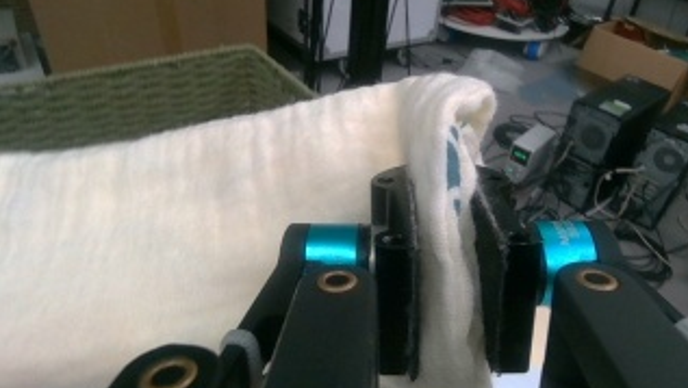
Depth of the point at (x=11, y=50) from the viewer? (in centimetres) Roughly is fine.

About 189 cm from the camera.

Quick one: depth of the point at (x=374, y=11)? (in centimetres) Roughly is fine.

128 cm, roughly.

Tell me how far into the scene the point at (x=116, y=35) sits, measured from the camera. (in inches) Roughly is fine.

About 67 in from the camera.

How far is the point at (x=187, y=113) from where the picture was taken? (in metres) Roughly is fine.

It's about 0.52 m away.

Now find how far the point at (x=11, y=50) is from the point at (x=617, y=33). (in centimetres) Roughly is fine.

Roughly 270 cm in a straight line.

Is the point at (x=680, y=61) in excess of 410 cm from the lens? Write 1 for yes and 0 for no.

0

